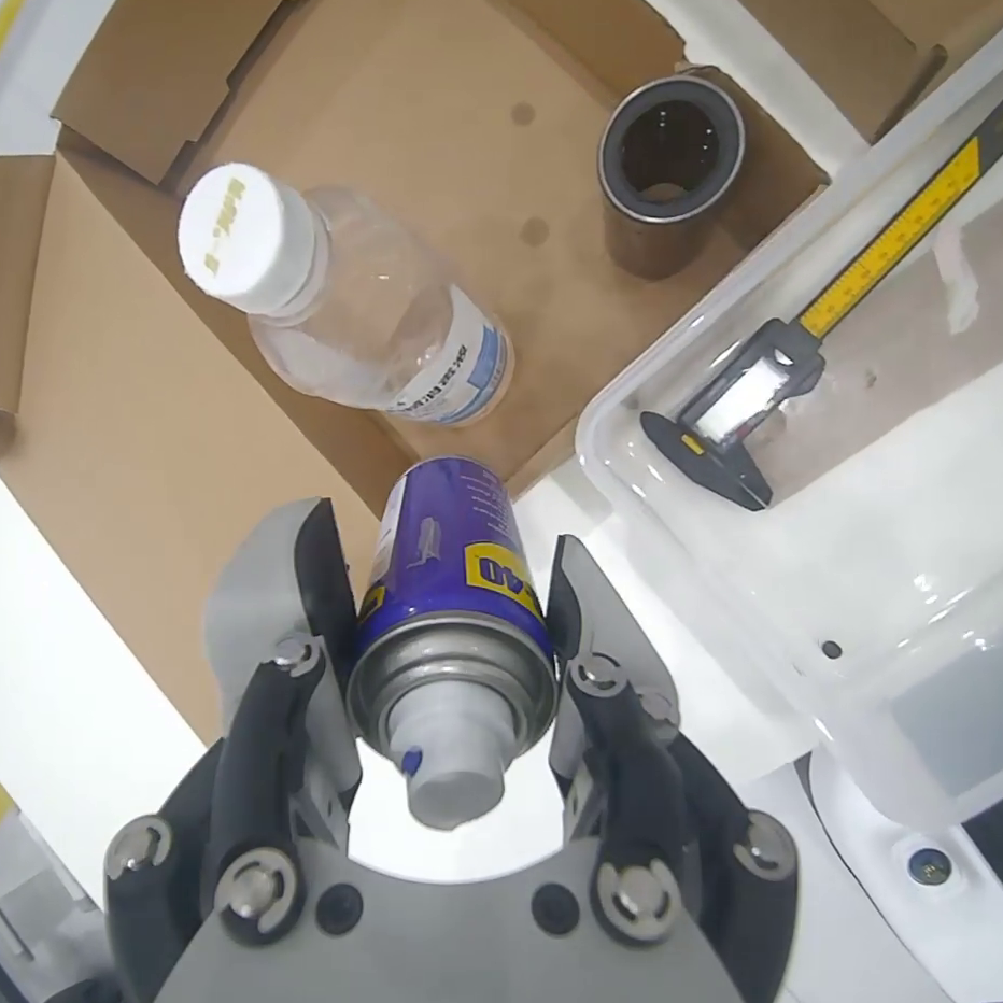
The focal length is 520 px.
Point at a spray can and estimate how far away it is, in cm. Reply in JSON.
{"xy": [460, 587], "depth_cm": 10.9}
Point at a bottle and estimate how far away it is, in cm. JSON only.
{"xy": [352, 297], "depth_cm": 14.2}
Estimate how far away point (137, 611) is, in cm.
38.3
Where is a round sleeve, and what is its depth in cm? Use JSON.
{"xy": [670, 167], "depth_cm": 20.1}
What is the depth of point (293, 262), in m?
0.117
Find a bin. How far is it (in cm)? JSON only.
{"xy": [619, 405], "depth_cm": 17.7}
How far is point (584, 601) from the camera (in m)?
0.114
